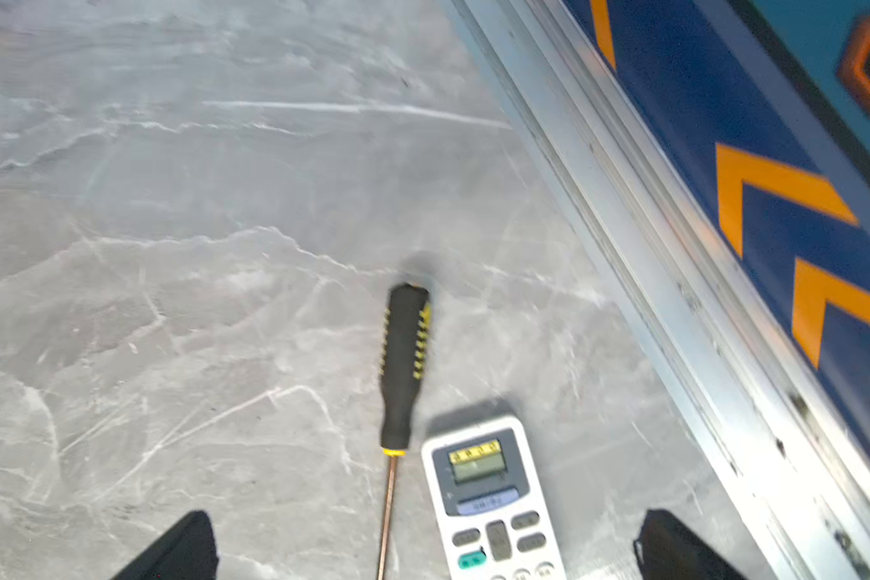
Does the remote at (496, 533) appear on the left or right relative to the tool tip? right
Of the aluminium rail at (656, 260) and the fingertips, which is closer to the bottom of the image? the fingertips
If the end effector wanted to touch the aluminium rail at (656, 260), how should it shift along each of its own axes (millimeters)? right 155mm / down 26mm / forward 197mm
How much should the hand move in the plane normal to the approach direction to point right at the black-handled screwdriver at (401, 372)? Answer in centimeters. left 1.1cm / down 6.8cm
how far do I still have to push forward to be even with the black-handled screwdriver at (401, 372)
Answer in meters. about 0.143m
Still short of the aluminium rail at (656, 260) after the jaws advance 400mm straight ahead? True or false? false
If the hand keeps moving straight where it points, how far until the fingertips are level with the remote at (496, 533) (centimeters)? about 9.5cm
